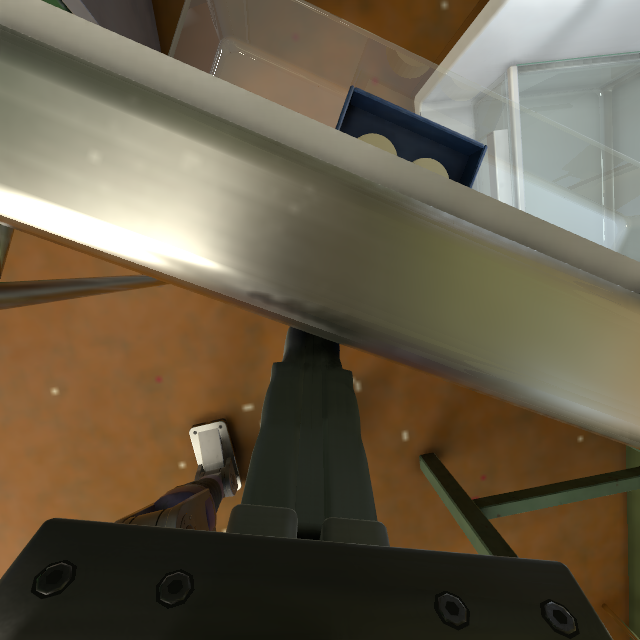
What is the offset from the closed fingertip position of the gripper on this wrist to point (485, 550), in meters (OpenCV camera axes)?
(0.283, 0.379, 0.470)

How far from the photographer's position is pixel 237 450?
0.903m

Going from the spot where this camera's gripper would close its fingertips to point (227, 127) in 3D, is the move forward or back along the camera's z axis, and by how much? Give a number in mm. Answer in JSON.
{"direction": "back", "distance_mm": 64}

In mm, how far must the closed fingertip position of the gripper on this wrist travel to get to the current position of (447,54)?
669

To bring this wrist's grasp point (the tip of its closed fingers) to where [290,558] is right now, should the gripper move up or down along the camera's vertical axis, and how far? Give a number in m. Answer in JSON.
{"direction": "down", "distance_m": 0.025}

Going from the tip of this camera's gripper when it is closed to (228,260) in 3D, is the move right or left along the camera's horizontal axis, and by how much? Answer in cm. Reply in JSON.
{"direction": "left", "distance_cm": 2.2}

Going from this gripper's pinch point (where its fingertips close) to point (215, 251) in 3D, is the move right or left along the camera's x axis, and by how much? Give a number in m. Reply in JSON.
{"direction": "left", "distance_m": 0.025}

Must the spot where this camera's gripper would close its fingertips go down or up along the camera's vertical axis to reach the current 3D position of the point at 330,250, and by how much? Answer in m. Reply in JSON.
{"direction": "up", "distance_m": 0.030}

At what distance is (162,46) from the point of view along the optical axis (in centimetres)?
76.9

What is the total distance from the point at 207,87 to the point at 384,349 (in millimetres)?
94

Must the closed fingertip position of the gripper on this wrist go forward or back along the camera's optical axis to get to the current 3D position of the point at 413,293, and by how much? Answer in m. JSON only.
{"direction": "back", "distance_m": 0.055}

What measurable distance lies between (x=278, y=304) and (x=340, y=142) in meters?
0.054

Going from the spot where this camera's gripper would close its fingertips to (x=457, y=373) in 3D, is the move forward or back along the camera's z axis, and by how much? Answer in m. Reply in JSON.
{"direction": "back", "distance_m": 0.048}

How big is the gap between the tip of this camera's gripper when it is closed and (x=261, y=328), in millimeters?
712

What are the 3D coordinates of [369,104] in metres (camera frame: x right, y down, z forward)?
(0.036, -0.157, 0.276)

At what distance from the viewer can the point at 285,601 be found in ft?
0.162

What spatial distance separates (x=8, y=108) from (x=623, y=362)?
192 mm

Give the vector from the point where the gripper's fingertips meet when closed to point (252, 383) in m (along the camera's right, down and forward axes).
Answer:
(-0.154, 0.139, 0.716)

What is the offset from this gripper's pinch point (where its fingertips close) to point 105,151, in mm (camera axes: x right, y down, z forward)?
(-53, -54, -69)

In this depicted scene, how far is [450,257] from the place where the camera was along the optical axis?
112 mm
